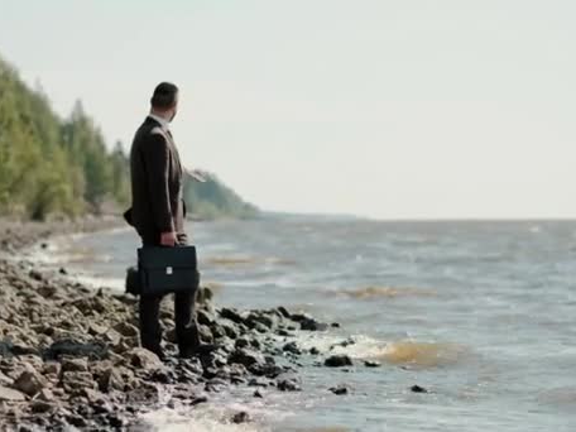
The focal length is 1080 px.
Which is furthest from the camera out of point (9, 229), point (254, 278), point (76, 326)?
point (9, 229)

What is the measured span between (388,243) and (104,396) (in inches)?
2561

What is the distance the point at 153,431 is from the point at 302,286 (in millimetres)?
19348

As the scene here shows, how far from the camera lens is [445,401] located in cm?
1006

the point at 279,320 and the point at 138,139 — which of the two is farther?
the point at 279,320

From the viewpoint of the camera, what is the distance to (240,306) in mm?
20623

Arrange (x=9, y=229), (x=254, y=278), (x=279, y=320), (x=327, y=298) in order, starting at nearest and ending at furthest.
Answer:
(x=279, y=320), (x=327, y=298), (x=254, y=278), (x=9, y=229)

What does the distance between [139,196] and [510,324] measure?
938cm

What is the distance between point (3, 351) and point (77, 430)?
2.44m

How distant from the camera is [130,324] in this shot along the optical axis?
13.2 metres

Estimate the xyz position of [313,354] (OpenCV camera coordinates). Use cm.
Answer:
(31, 166, 1297)

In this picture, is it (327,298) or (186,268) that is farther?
(327,298)

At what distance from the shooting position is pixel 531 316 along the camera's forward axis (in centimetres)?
1926

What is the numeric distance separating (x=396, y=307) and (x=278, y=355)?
8568 millimetres

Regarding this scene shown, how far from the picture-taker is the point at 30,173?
73.6m

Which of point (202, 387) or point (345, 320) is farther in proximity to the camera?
point (345, 320)

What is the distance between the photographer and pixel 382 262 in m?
42.1

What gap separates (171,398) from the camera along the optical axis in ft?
29.5

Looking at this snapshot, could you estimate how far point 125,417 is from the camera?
8123mm

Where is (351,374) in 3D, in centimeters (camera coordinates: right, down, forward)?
(68, 169, 1155)

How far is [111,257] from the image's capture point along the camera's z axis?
42.4 metres

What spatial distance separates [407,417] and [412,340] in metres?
6.16

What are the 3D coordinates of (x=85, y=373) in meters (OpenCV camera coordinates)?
(-1.69, 1.31, 8.98)
